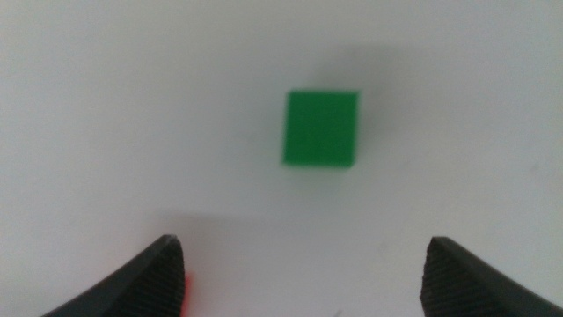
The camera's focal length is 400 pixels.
How far does the camera sit from the green cube? Give it in m. Roughly is fine. Number only.
0.27
Looking at the picture, what's the actual width of the green cube? Give it in m. Roughly is fine. Number only.
0.05
